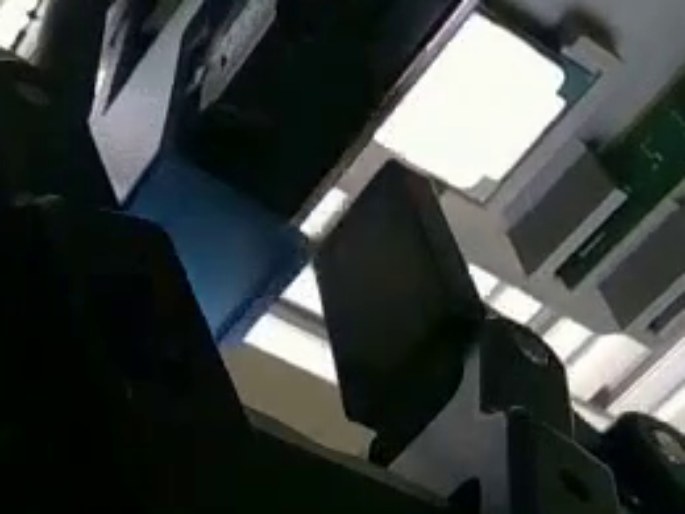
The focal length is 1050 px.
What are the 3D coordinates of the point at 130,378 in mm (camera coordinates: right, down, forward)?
(-16, 9, 80)

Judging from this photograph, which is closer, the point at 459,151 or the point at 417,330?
the point at 417,330

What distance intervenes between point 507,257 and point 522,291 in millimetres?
16

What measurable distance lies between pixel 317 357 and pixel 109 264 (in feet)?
0.844

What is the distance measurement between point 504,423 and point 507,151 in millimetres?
185

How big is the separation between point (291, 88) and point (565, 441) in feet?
0.149

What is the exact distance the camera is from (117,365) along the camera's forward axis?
0.266 feet

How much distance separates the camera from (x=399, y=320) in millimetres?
138

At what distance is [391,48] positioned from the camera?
0.112 m

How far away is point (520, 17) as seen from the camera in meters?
0.272

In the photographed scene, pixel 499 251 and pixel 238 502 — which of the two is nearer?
pixel 238 502

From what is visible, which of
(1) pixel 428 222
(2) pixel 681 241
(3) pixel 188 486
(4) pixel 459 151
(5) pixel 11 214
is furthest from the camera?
(2) pixel 681 241

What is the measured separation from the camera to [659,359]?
1.176 feet

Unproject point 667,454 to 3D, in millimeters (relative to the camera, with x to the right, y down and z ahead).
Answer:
(35, 21, 121)

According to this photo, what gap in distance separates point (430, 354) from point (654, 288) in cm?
19.0

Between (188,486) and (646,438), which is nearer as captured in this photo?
(188,486)

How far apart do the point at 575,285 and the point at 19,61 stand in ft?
0.658

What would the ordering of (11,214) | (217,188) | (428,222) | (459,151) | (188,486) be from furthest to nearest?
(459,151)
(428,222)
(217,188)
(11,214)
(188,486)

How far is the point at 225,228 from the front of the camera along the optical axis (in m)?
0.120

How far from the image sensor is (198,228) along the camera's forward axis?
0.120 m

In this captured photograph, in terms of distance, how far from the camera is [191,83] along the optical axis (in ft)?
0.403

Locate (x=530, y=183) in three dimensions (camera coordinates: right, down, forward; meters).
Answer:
(0.051, -0.021, 0.299)

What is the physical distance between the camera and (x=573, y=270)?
0.293m
